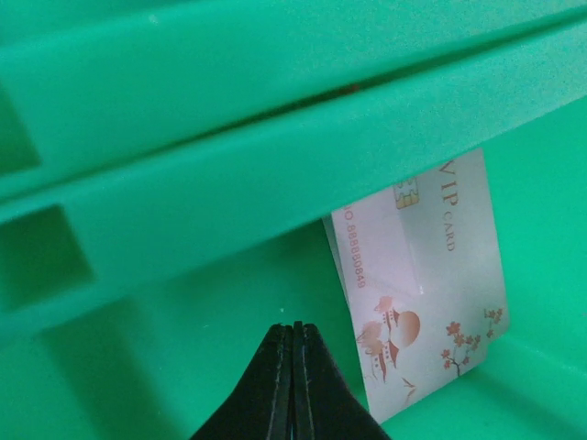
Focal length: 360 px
| the spot at pixel (201, 379) camera range | 11.4 cm |
| distance camera to the spot at pixel (478, 361) | 13.4 cm |
| the spot at pixel (319, 286) vs the spot at pixel (450, 71) depth delta | 8.5 cm |
